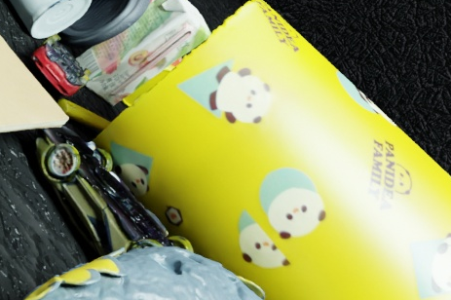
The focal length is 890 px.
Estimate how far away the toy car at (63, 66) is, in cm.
74.9
